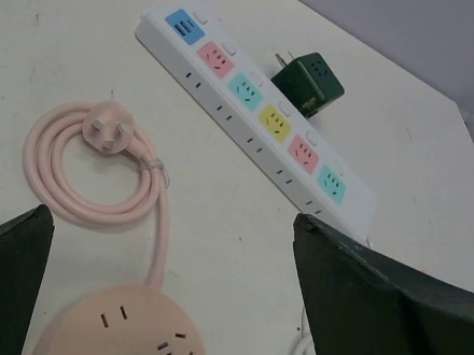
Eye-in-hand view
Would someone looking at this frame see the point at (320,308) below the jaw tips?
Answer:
yes
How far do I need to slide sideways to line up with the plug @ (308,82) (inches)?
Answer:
5.0 right
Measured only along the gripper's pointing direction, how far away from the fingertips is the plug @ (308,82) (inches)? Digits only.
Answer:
10.6
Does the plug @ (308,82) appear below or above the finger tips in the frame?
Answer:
above
